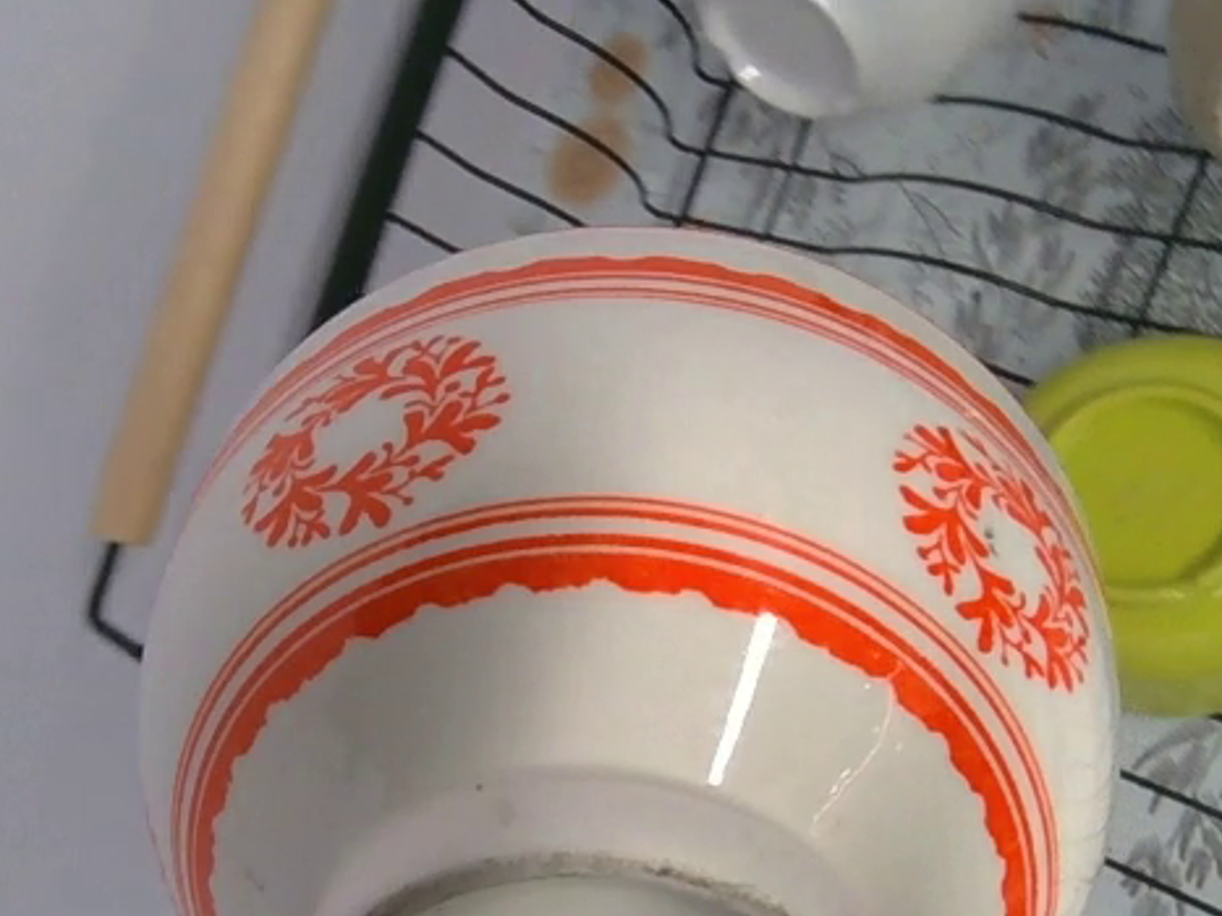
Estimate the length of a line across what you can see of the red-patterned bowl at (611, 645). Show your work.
Physical size ≈ 9.5 cm
Edge pixels: (142, 736), (1110, 736)
Size in pixels = 1110 - 142 = 968 px
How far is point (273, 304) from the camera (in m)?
0.428
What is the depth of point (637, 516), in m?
0.091
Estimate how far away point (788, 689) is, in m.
0.089
